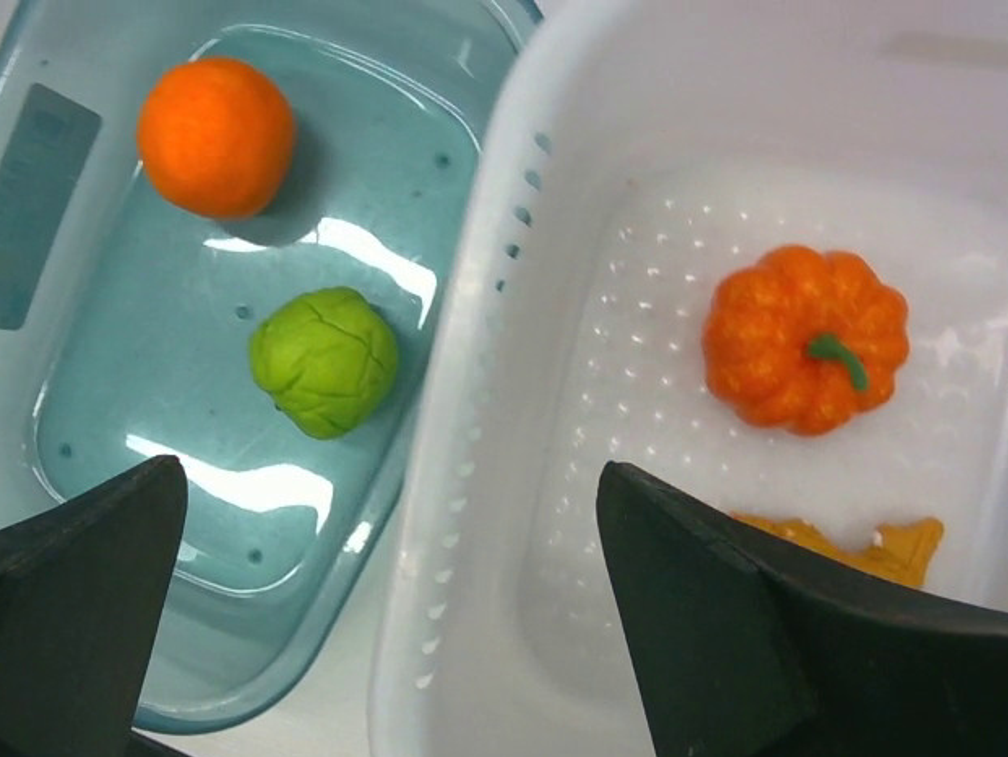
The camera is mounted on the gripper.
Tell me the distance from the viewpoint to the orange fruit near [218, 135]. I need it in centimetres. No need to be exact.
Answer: Its depth is about 31 centimetres.
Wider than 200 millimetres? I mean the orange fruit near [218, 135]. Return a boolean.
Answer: false
